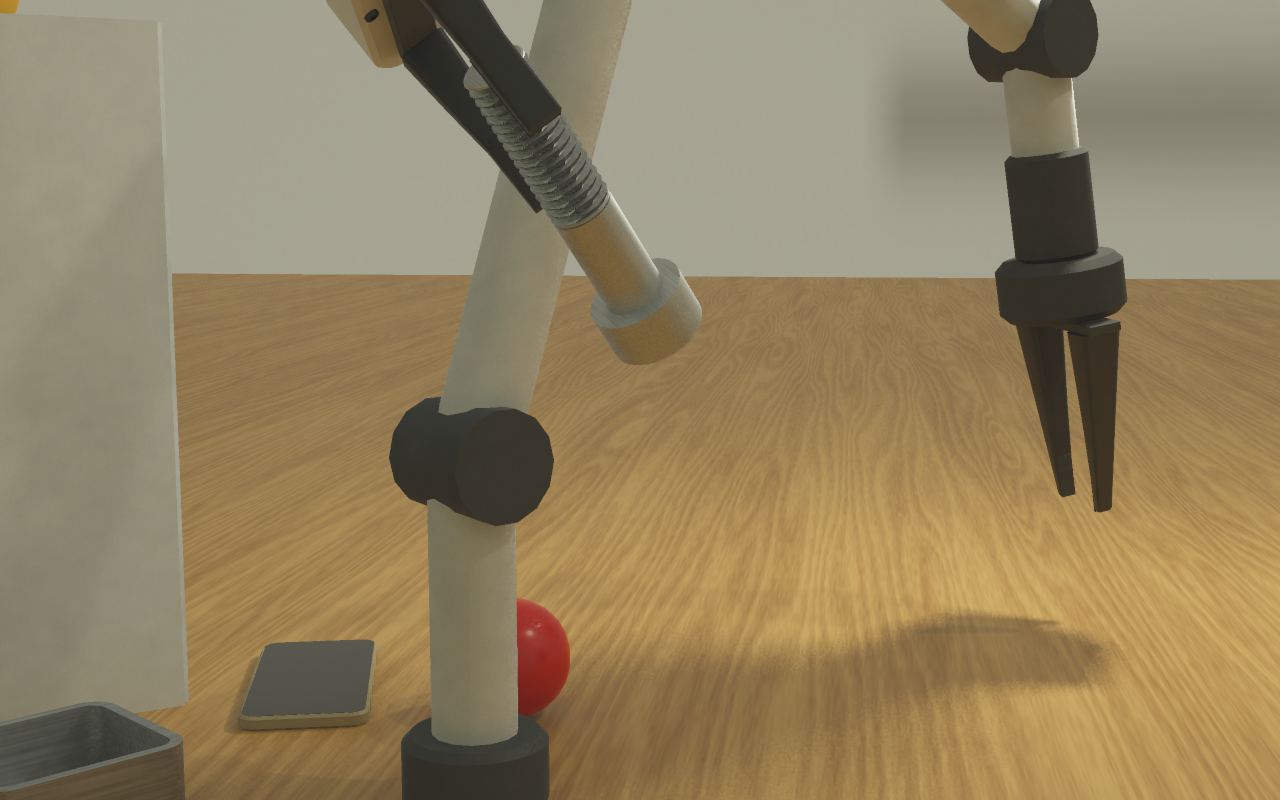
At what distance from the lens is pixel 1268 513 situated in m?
1.416

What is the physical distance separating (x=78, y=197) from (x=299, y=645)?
307 millimetres

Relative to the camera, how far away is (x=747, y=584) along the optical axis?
116.9cm

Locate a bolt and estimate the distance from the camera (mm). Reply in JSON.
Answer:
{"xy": [597, 236], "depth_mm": 473}

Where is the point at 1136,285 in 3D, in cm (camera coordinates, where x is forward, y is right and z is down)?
(460.3, 142.1, -32.8)

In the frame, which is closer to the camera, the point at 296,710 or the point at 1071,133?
the point at 296,710

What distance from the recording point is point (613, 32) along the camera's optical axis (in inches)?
29.02

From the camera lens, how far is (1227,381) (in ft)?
7.752

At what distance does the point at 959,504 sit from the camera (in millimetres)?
1459

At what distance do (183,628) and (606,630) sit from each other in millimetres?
278

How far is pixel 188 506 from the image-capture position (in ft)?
4.782

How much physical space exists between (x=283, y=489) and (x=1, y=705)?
692 millimetres

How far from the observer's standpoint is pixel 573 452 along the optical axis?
1.748m

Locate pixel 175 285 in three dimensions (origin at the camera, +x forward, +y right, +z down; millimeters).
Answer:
(4700, -1357, -335)

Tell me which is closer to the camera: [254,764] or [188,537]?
[254,764]

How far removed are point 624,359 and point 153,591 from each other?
0.478 metres

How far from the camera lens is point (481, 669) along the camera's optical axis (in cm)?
72.9

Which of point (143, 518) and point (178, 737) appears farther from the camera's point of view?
point (143, 518)
